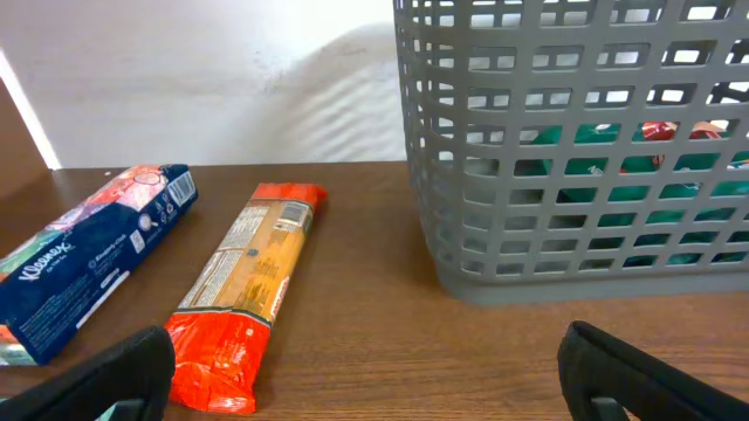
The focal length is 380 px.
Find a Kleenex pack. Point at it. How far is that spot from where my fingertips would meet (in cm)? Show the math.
Where the fingertips would meet: at (371, 346), depth ≈ 9.5 cm
Kleenex pack: at (89, 263), depth ≈ 33.3 cm
Ahead = object depth − fingertip depth = 33.3 − 9.5 = 23.8 cm
Right of the fingertips ≈ -25.2 cm
Down from the fingertips ≈ 1.2 cm
Straight-line distance = √(ahead² + right² + down²) = √(23.8² + (-25.2)² + 1.2²) = 34.7 cm
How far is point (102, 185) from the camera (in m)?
0.57
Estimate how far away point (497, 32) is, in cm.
19.3
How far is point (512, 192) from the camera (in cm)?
27.1
